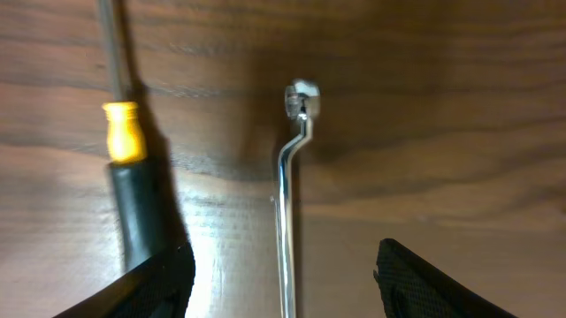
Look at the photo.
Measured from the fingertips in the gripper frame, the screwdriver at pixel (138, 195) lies 2.2 inches left, 0.4 inches up and 1.0 inches forward.
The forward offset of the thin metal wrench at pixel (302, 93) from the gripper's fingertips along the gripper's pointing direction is 2.1 inches.
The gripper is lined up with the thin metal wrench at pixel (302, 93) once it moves 0.4 inches right and 1.8 inches up.
